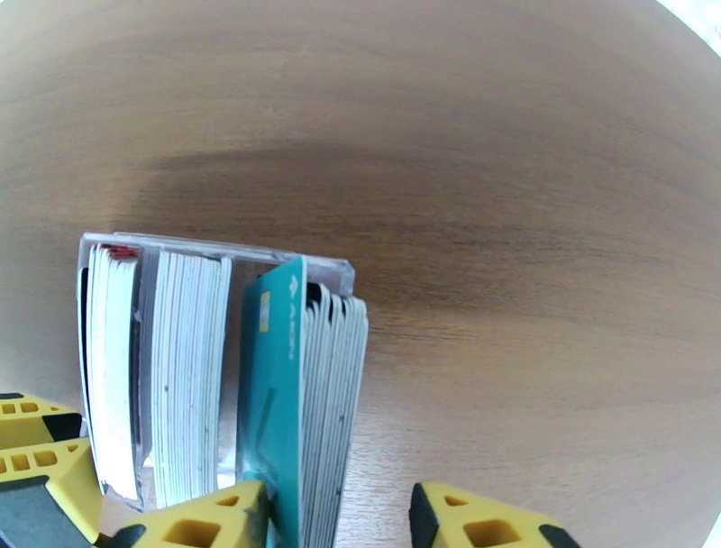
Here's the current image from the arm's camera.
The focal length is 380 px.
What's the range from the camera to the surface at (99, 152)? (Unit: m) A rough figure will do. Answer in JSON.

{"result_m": 0.15}

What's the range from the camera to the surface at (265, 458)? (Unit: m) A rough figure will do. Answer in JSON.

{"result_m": 0.09}

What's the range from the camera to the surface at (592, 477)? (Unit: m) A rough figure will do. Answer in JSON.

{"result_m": 0.17}

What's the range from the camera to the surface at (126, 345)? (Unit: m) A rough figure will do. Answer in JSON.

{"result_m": 0.10}

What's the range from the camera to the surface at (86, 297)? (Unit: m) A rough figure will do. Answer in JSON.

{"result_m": 0.10}

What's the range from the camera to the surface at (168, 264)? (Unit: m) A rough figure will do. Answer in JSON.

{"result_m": 0.09}

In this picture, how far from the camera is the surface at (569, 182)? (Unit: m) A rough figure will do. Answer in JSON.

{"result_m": 0.16}

